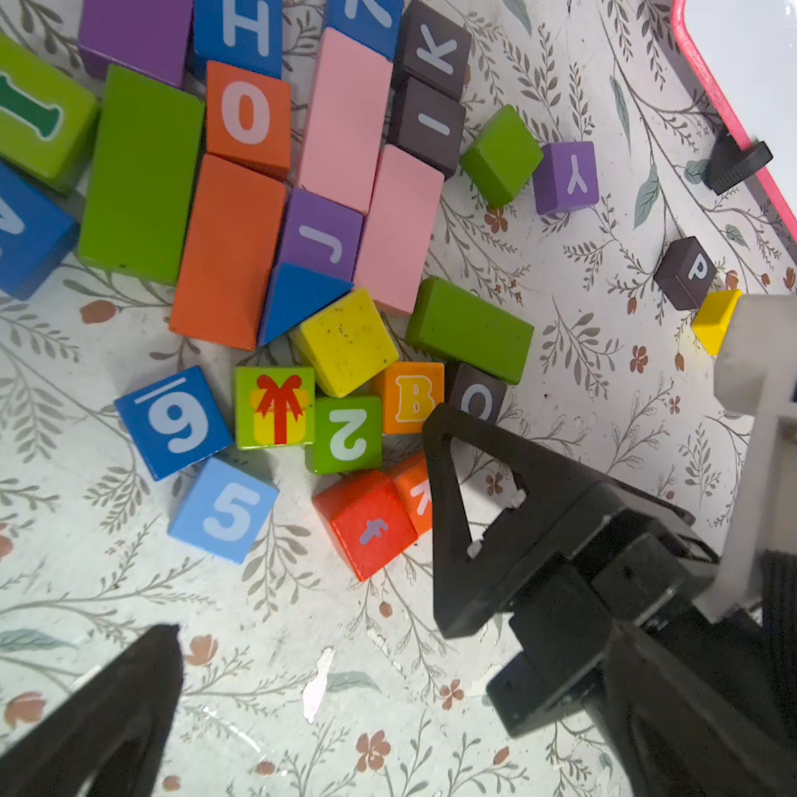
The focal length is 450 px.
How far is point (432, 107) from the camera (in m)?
0.192
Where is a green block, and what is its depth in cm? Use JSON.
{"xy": [153, 117], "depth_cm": 14.7}
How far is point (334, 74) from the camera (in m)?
0.174
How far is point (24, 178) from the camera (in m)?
0.139
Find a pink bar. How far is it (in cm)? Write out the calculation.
Position in the image: (406, 189)
Edge pixels: (364, 223), (430, 238)
Size in pixels = √((430 − 364)² + (238 − 223)²) = 68 px
True size ≈ 2.9 cm
Depth = focal length × true size / size in pixels = 450 × 2.9 / 68 = 19.2 cm
